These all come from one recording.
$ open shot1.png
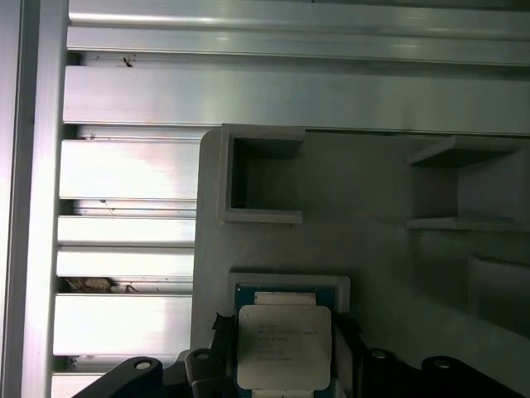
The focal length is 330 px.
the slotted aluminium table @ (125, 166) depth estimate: 17.1 centimeters
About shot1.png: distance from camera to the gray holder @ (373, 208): 16.8 centimeters
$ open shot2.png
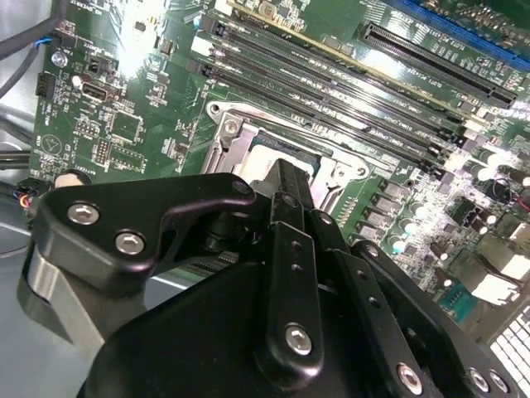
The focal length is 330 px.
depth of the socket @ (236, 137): 18.9 centimeters
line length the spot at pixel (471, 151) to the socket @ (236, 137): 13.0 centimeters
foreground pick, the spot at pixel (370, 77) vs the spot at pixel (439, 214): the spot at pixel (370, 77)
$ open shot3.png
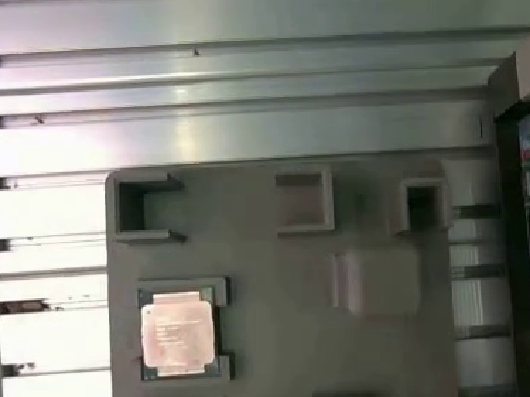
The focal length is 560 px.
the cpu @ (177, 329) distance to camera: 33.6 centimeters
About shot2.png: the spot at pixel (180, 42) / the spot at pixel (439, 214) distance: 18.8 centimeters
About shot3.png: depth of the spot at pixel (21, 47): 38.4 centimeters
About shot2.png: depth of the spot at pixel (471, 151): 17.7 centimeters
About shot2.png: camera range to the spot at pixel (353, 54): 17.5 centimeters
